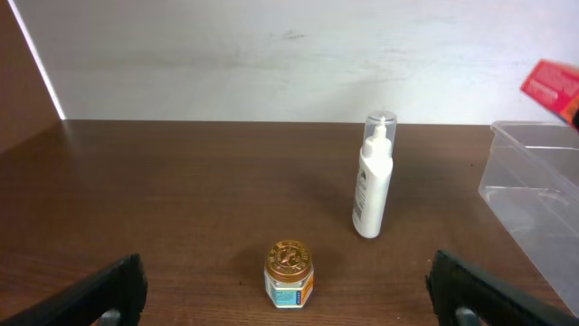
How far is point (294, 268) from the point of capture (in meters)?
0.250

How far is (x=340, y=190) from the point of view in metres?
0.424

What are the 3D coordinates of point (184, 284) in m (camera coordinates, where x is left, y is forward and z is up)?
(0.108, 0.291, -0.120)

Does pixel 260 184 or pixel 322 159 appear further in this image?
pixel 322 159

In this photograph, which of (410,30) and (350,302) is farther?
(410,30)

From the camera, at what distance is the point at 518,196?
32.7 centimetres

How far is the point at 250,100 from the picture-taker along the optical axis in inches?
24.49

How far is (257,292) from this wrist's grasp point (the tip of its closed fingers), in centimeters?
21.0

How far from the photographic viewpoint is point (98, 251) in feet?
1.079

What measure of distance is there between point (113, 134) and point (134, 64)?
15.0cm

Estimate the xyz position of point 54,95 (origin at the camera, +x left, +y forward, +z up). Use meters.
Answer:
(0.530, 0.648, 0.152)

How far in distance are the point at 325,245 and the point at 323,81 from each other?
36.7 centimetres

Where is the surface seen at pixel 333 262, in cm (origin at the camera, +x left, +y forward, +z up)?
(-4.4, 31.4, -10.5)

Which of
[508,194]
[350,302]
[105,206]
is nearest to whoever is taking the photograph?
[350,302]

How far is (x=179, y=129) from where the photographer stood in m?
0.616

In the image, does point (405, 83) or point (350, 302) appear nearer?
point (350, 302)

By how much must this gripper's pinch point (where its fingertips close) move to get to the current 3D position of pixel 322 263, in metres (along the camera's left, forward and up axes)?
(-0.033, 0.218, -0.072)

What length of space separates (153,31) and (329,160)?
422 millimetres

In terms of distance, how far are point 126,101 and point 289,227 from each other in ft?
1.667

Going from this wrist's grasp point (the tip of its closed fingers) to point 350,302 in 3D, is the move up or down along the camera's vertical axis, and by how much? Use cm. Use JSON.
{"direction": "down", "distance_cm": 9.5}

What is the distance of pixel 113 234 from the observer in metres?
0.351

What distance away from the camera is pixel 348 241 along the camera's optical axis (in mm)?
340

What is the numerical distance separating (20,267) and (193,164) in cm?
24.5

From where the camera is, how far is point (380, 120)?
289mm

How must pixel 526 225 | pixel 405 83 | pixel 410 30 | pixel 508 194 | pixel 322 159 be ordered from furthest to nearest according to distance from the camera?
1. pixel 405 83
2. pixel 410 30
3. pixel 322 159
4. pixel 508 194
5. pixel 526 225

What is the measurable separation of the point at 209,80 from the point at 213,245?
38.8 centimetres

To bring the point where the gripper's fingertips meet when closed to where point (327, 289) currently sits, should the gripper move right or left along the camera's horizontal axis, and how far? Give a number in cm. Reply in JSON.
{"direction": "right", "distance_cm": 3.6}
